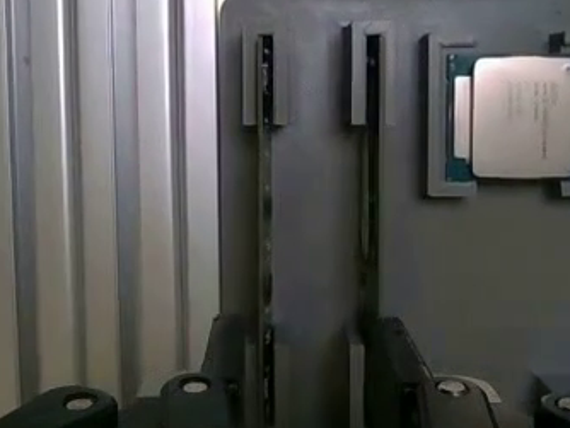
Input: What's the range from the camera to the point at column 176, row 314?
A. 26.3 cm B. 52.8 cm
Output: A.
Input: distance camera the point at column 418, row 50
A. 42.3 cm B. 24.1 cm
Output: B.
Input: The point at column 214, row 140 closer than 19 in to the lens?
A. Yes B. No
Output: A.
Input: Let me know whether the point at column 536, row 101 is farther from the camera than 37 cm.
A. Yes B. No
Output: B.
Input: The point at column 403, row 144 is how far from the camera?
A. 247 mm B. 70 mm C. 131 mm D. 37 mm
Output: A.
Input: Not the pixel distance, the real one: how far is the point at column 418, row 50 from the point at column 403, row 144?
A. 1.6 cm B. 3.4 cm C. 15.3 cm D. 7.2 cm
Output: B.
